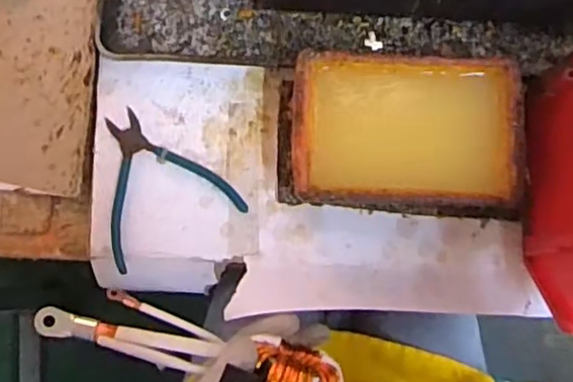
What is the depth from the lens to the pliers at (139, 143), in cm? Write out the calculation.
Edge pixels: (105, 118), (247, 212)
Physical span across the view: about 15.8 cm
Span in pixels = sqrt((247 - 105)^2 + (212 - 118)^2) = 170 px
Focal length: about 630 px
Depth = focal length * physical span / span in pixels = 630 * 15.8 / 170 = 58.6 cm
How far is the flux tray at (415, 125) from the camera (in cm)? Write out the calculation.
Edge pixels: (278, 129), (523, 140)
Physical span across the view: about 22.4 cm
Span in pixels = sqrt((523 - 278)^2 + (140 - 129)^2) = 245 px
Depth = focal length * physical span / span in pixels = 630 * 22.4 / 245 = 57.6 cm
